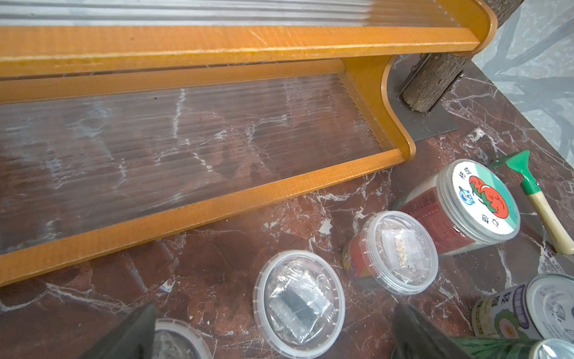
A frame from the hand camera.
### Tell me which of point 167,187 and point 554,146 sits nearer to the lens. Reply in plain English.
Point 167,187 is closer.

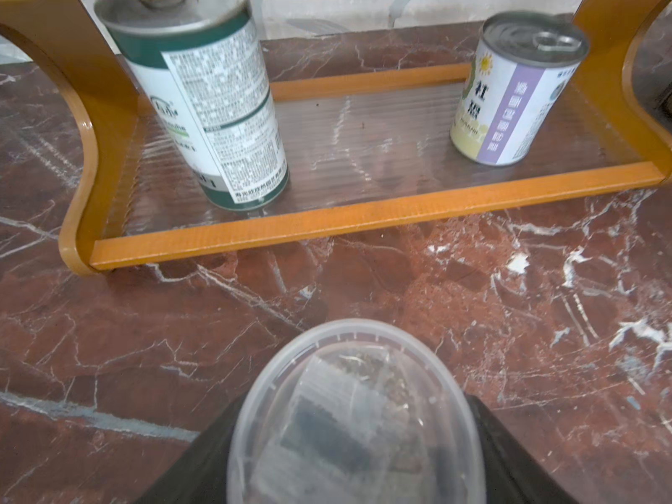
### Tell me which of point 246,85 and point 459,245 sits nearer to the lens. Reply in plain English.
Point 246,85 is closer.

